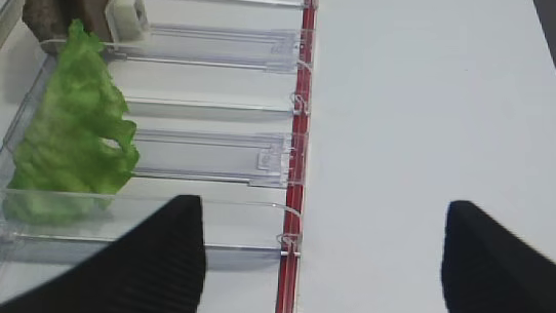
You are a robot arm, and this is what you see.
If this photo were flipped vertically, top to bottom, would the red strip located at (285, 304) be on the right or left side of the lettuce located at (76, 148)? right
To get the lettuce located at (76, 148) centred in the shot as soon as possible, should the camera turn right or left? left
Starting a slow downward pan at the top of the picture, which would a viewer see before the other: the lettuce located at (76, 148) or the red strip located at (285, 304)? the lettuce
